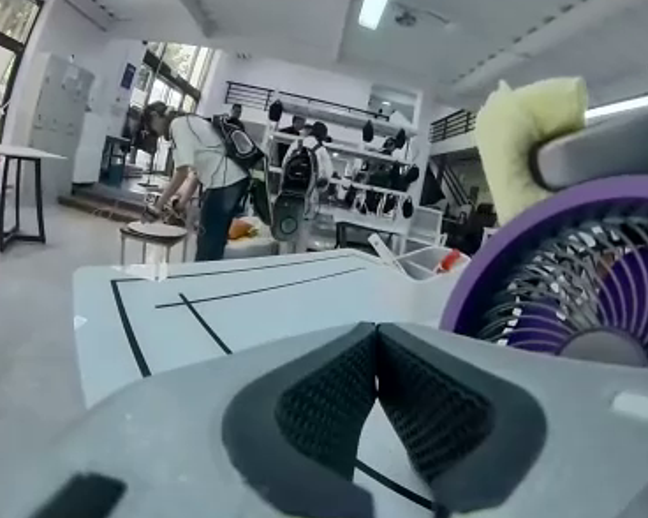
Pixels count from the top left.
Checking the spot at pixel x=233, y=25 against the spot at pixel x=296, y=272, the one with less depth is the spot at pixel x=296, y=272.
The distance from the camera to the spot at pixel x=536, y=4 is 4 ft.
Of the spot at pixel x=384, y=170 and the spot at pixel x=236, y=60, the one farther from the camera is the spot at pixel x=236, y=60.
